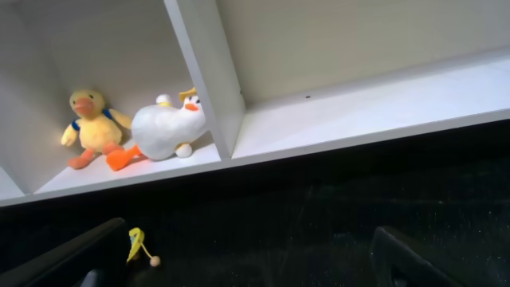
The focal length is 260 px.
To slide the yellow plush duck at (96, 127) to the nearest side edge of the photo, which way should it move, right or left?
left
Dragging the yellow plush duck at (96, 127) to the left in the image: away from the centre or toward the centre?
away from the centre
